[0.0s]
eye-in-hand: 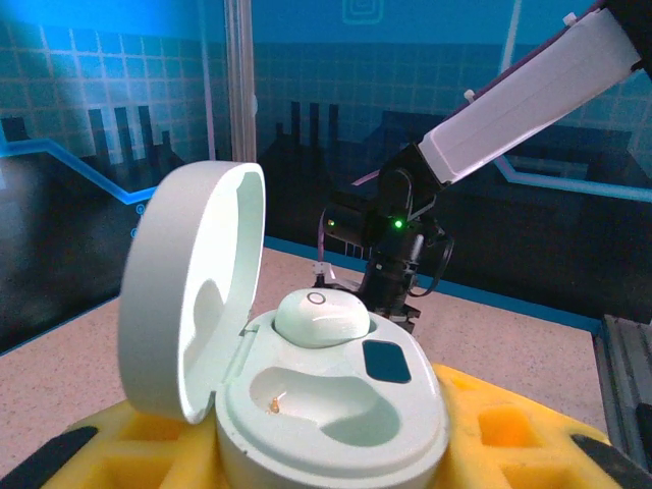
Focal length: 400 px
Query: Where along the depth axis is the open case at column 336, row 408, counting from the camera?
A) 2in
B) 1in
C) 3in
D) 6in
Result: C)
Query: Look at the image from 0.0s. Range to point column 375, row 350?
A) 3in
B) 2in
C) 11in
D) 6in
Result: A)
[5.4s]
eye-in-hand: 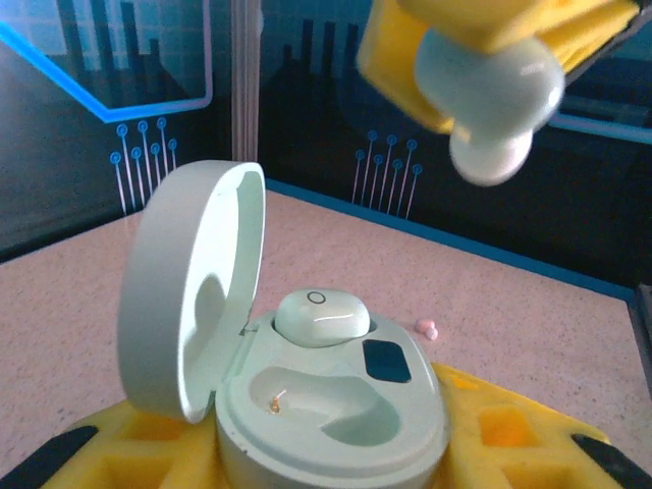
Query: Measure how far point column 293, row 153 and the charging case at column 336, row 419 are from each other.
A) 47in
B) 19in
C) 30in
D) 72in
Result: C)
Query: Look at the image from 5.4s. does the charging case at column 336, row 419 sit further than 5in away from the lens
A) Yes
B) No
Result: B)
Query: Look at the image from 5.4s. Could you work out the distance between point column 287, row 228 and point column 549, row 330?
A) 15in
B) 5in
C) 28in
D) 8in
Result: A)
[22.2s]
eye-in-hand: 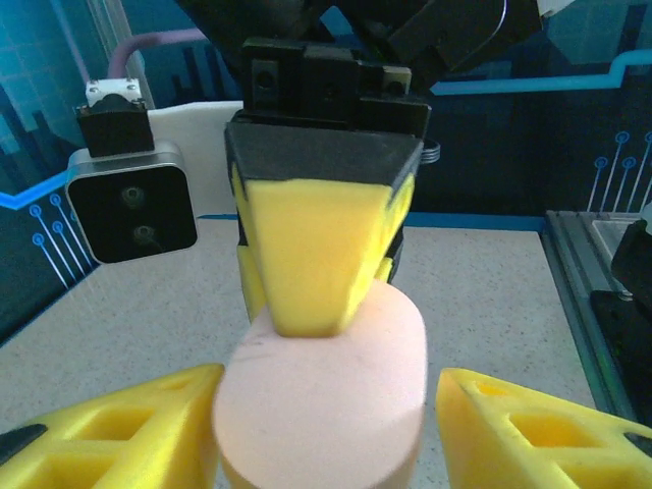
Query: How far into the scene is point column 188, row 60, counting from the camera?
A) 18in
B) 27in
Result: B)
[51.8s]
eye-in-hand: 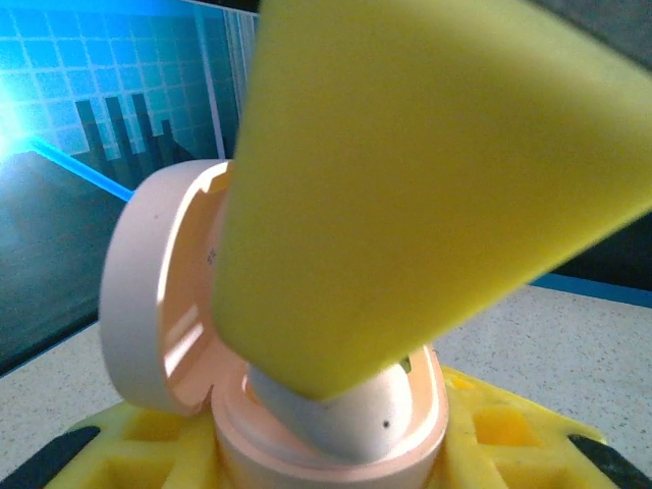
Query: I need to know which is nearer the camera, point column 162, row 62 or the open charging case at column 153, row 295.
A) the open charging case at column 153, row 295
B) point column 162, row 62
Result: A)
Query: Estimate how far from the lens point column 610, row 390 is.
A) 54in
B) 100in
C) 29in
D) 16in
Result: D)
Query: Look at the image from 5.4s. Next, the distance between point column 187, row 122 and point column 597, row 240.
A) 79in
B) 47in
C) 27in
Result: C)
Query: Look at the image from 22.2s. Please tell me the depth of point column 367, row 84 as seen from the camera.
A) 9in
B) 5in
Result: B)
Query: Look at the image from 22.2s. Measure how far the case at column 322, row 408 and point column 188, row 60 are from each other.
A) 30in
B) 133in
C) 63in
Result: A)
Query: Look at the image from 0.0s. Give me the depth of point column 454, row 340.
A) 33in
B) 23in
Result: B)
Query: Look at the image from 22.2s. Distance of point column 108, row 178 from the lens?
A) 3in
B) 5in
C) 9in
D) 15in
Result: B)
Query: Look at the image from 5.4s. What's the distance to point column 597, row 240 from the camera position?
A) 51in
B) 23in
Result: B)
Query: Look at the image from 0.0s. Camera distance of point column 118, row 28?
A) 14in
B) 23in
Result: B)
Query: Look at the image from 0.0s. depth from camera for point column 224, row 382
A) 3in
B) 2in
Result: A)
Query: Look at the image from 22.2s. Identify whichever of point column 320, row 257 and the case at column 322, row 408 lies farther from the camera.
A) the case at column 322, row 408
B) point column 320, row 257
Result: B)
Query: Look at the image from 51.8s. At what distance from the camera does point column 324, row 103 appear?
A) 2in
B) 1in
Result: B)
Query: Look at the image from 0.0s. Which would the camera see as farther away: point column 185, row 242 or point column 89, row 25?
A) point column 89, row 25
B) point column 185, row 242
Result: A)
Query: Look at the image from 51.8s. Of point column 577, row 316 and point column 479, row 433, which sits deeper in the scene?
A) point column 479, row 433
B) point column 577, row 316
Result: B)
